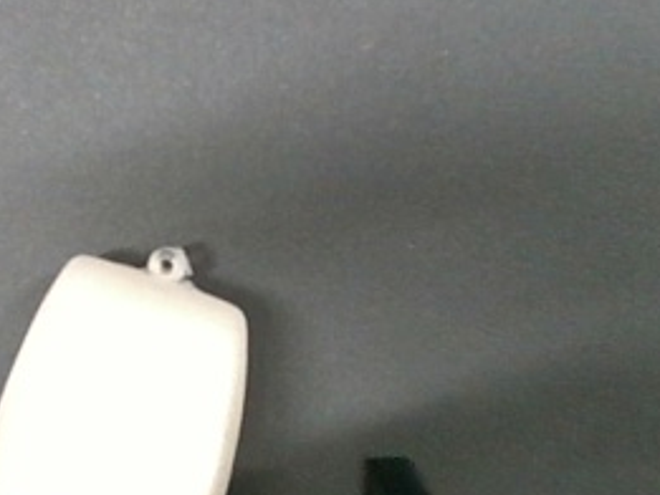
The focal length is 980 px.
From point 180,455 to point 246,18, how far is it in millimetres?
74

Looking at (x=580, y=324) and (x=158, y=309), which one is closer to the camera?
(x=158, y=309)

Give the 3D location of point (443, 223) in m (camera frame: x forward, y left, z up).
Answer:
(0.179, -0.019, 0.005)

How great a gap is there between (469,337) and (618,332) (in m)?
0.026

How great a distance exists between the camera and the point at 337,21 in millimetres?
170

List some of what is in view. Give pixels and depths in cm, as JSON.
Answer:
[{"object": "bun", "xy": [110, 460], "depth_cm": 14.8}]

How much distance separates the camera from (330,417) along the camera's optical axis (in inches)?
7.17

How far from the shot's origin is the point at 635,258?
184mm

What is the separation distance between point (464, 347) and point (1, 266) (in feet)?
0.275

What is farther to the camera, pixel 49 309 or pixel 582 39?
pixel 582 39

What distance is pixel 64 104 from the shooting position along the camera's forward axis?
16.7cm

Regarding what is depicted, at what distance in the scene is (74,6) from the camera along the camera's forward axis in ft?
0.539

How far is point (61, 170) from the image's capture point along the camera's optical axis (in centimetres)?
16.9

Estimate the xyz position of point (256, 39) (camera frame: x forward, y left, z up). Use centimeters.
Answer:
(16.9, 1.3, 3.6)

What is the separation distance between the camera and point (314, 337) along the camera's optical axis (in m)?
0.179

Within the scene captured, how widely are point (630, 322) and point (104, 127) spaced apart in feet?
0.325

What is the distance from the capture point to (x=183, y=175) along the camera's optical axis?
172 mm
